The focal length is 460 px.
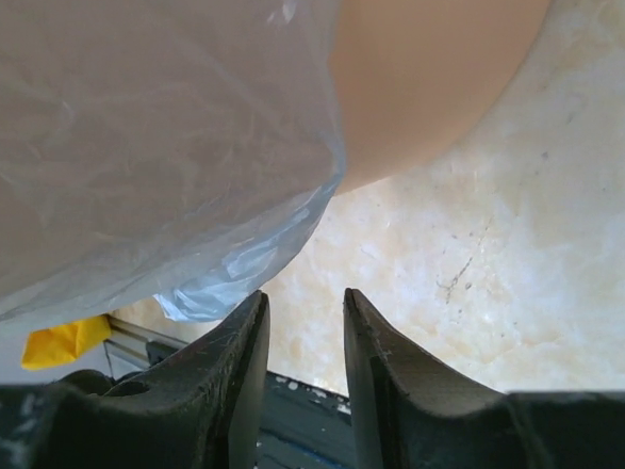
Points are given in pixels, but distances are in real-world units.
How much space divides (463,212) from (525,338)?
0.069 m

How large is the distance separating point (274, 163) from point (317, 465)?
34.9 cm

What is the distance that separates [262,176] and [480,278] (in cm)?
17.5

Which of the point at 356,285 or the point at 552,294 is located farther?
the point at 356,285

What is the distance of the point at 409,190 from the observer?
0.256m

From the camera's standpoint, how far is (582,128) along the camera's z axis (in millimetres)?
186

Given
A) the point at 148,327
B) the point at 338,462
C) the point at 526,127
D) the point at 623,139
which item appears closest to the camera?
the point at 623,139

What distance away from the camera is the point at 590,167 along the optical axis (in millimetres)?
187

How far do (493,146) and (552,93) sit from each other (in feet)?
0.111

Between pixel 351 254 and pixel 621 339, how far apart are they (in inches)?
6.08

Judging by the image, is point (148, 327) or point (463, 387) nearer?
point (463, 387)

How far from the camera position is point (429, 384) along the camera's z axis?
0.246 feet

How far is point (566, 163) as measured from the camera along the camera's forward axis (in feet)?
0.634

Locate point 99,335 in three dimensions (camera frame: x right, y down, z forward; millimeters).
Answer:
(-321, 152, 696)

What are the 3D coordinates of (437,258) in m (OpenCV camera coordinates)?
(0.069, 0.013, 0.253)

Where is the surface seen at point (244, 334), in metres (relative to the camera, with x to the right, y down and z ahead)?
(-0.015, 0.022, 0.103)

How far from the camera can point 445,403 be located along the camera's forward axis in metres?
0.064

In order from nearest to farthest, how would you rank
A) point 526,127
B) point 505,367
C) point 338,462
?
1. point 526,127
2. point 505,367
3. point 338,462

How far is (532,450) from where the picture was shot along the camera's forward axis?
0.106 ft

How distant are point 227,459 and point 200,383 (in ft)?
0.055

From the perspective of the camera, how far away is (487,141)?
21.7 centimetres

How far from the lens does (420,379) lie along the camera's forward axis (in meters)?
0.078

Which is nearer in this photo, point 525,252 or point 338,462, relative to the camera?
point 525,252
